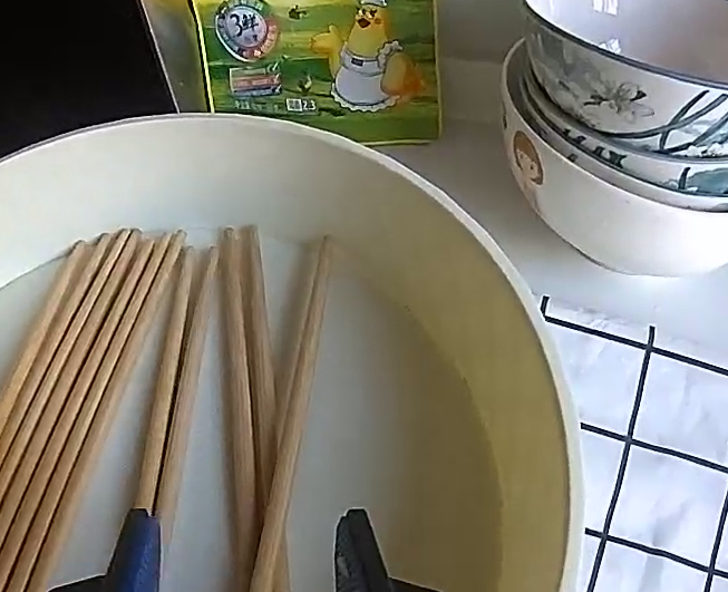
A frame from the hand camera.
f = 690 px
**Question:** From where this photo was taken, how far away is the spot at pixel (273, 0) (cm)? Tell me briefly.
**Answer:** Looks like 32.3 cm.

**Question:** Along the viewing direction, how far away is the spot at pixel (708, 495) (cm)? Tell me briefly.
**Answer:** Roughly 23.6 cm from the viewpoint.

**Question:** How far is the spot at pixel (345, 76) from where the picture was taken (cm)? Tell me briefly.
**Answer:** 34.1 cm, roughly.

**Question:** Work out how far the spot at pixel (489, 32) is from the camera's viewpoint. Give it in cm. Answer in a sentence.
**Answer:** The depth is 33.9 cm.

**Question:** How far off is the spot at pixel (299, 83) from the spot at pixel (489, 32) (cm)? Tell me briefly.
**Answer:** Straight line: 10.4 cm.

